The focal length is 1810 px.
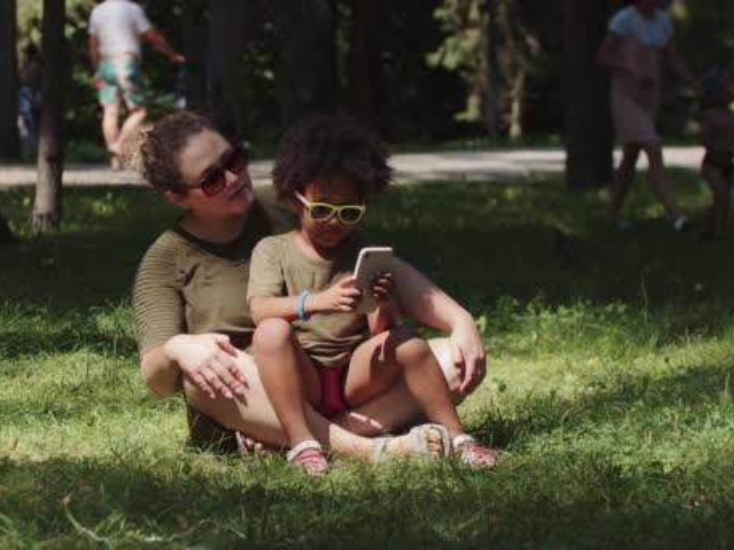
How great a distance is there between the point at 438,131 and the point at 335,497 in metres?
43.7

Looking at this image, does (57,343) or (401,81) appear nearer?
(57,343)

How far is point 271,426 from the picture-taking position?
551 centimetres

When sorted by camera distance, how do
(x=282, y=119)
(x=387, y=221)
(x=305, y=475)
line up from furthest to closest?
(x=282, y=119) → (x=387, y=221) → (x=305, y=475)

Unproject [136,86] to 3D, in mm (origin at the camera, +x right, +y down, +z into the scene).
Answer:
(-2093, -1714, 16365)

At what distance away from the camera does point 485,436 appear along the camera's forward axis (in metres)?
5.91

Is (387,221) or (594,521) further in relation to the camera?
(387,221)

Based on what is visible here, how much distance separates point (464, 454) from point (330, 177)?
91 cm

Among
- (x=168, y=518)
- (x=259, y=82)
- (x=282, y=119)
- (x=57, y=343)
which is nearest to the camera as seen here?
(x=168, y=518)

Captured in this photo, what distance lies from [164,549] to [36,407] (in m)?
2.61

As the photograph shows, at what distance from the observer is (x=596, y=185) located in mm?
16768

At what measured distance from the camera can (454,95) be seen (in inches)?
1895

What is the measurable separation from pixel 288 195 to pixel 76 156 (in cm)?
1779

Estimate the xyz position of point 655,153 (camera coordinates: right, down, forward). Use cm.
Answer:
(205, -86, 1288)

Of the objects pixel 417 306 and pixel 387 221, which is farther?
pixel 387 221

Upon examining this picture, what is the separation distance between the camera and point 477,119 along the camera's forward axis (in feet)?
140

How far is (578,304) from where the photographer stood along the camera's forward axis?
8.97m

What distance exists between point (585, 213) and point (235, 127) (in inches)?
347

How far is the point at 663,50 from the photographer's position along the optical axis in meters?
13.3

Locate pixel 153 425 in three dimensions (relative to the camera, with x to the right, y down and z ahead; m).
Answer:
(-0.74, 0.52, 6.30)

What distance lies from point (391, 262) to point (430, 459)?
1.92 feet

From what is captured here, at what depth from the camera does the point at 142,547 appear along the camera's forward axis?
160 inches

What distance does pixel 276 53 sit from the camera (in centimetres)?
4537
